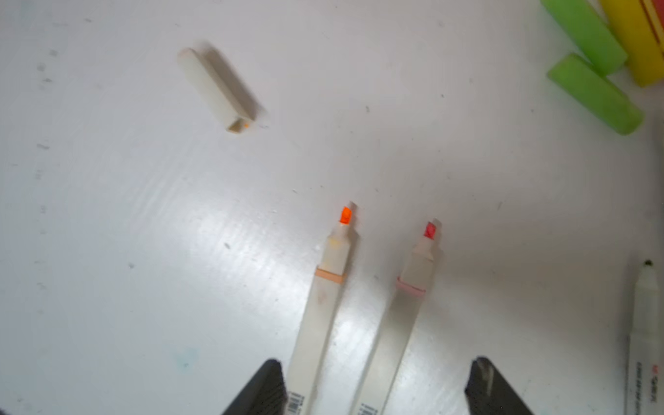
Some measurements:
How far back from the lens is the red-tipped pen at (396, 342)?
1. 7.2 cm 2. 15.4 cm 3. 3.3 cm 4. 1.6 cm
2

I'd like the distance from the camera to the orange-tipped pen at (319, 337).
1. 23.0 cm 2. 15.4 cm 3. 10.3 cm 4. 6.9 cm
2

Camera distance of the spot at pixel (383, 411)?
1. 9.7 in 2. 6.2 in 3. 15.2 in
2

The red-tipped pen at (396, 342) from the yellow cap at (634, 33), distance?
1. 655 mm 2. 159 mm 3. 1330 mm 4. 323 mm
2

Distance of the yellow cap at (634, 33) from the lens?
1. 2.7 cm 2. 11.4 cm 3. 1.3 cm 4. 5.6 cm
2

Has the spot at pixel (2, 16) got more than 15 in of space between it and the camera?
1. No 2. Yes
1

